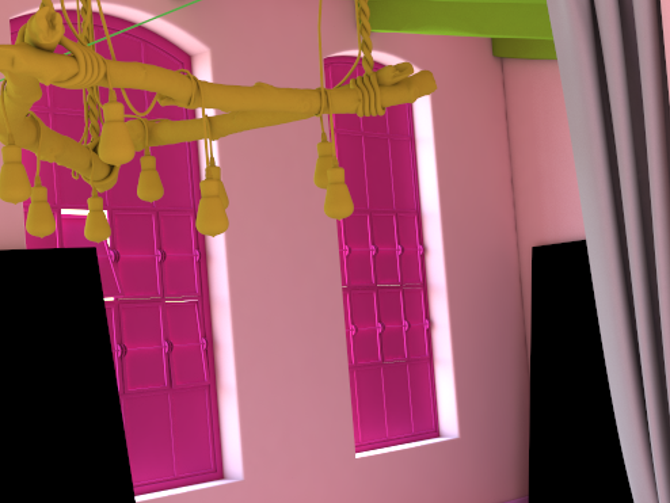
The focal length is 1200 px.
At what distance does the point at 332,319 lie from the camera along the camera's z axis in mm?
8517

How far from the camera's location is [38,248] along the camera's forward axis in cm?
661

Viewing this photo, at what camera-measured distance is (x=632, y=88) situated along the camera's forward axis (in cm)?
314

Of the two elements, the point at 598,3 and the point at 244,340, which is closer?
the point at 598,3

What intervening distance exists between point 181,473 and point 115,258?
4.75 ft

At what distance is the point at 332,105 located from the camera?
13.5 feet

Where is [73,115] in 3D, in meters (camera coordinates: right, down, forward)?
(-1.59, -0.82, 7.34)

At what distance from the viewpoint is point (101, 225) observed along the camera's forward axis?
15.2 feet

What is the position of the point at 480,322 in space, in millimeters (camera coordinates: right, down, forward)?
(1190, 577, 9809)

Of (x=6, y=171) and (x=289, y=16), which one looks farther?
(x=289, y=16)

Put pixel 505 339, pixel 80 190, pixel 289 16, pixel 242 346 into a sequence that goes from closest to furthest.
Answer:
pixel 80 190 → pixel 242 346 → pixel 289 16 → pixel 505 339

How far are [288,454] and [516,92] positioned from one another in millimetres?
4007

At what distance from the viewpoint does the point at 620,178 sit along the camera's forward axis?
301 centimetres

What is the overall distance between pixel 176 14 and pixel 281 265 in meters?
1.79

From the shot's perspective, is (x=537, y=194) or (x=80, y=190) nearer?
(x=80, y=190)

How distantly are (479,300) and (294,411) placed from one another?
2329 mm

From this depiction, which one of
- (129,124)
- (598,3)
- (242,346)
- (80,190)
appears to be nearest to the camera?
(598,3)

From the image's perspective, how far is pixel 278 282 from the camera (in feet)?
26.8

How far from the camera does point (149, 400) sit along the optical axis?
752 cm

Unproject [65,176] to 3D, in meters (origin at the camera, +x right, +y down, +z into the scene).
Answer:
(-1.62, -0.45, 7.25)

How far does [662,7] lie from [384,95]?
1.53 metres

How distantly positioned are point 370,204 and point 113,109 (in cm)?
600

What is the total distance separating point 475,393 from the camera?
31.7 feet
